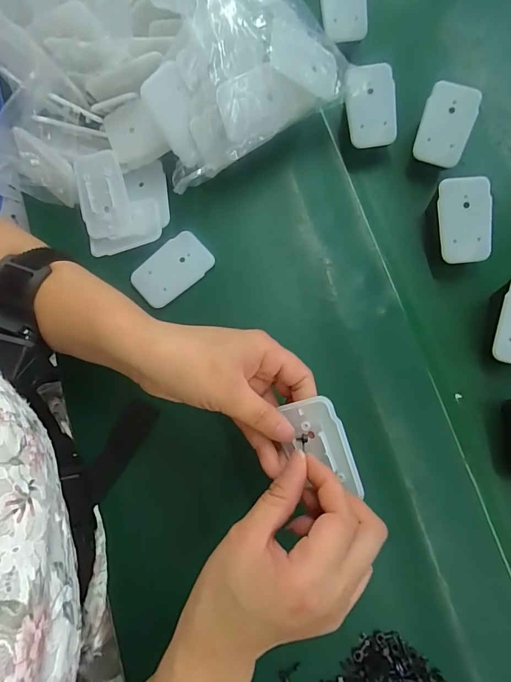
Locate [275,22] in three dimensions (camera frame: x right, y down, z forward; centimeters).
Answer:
(1.5, -24.0, 28.8)

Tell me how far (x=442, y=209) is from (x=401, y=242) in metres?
0.047

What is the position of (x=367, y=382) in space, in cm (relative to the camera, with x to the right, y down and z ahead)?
(9.5, 3.5, 32.4)

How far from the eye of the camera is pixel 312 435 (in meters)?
0.246

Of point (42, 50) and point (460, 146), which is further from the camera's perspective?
point (460, 146)

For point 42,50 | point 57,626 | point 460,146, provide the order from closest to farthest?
point 57,626
point 42,50
point 460,146

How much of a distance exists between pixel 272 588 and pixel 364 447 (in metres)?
0.157

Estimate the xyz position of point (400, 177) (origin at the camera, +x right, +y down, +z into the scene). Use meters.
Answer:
(0.137, -0.155, 0.363)

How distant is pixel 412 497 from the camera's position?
0.301 metres

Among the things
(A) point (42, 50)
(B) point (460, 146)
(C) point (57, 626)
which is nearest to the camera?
(C) point (57, 626)

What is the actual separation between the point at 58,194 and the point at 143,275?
0.360ft

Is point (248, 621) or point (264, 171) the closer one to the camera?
point (248, 621)

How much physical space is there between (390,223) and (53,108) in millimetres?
313

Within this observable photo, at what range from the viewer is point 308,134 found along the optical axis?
35.2 cm

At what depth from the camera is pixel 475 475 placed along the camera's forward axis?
311mm

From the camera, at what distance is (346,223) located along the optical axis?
0.338 metres

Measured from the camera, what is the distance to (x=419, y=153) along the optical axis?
340mm

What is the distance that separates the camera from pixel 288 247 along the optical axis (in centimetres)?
34.4

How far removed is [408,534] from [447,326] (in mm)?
174

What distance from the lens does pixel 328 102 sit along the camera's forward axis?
1.061ft

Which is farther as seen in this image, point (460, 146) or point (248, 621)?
point (460, 146)

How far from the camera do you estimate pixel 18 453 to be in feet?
0.624

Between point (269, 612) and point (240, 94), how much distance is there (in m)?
0.344
